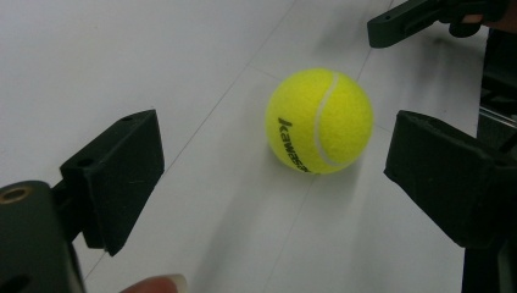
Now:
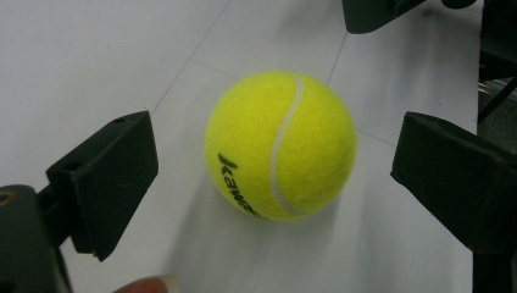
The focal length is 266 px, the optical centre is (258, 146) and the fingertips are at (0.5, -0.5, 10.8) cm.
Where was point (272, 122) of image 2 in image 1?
[317, 96]
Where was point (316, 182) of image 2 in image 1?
[344, 137]
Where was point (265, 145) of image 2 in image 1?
[312, 110]
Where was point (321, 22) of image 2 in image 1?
[350, 42]
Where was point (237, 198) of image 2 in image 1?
[288, 150]
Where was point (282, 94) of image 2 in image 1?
[324, 80]
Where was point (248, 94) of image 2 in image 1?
[300, 79]
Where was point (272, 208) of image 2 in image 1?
[313, 155]
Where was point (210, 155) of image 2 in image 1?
[271, 120]
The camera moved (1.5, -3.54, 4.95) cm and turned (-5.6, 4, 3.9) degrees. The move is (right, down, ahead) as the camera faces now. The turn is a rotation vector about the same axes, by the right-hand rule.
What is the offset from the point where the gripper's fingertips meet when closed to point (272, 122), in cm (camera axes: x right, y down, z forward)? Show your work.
Same point in image 1: (317, 96)
Lens distortion: small
Corrected for the turn = (317, 96) rotated by (5.6, -4, -3.9) degrees = (295, 66)
Parallax in y = 66 - 122 = -56 px
Pixels from centre = 66 - 146 = -80 px
Depth = (focal length * move down - pixels from centre * move ahead) / parallax = (266 * (-3.54) - (-80) * 4.95) / (-56) = (-941.64 - (-396)) / (-56) = -545.64 / (-56) = 9.7 cm
Right of the camera = (x - centre x) * depth / focal length = (272 - 258) * 9.7 / 266 = 0.5 cm
Down from the camera = (y - centre y) * depth / focal length = (122 - 146) * 9.7 / 266 = -0.9 cm
Offset = (right, down, depth) - fingertips = (0.5, -0.9, 9.7) - (0.5, -0.5, 10.8) = (0.0, -0.4, -1.1) cm
Is that point where the fingertips would close? yes
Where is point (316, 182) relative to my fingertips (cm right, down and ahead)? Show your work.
Same point in image 1: (344, 137)
Lens distortion: small
Corrected for the turn = (344, 137) rotated by (5.6, -4, -3.9) degrees = (323, 106)
Parallax in y = 106 - 182 = -76 px
Pixels from centre = 106 - 146 = -40 px
Depth = (focal length * move down - pixels from centre * move ahead) / parallax = (266 * (-3.54) - (-40) * 4.95) / (-76) = (-941.64 - (-198)) / (-76) = -743.64 / (-76) = 9.8 cm
Right of the camera = (x - centre x) * depth / focal length = (316 - 258) * 9.8 / 266 = 2.1 cm
Down from the camera = (y - centre y) * depth / focal length = (182 - 146) * 9.8 / 266 = 1.3 cm
Offset = (right, down, depth) - fingertips = (2.1, 1.3, 9.8) - (0.5, -0.5, 10.8) = (1.6, 1.8, -1.0) cm
Is that point where the fingertips would close? maybe
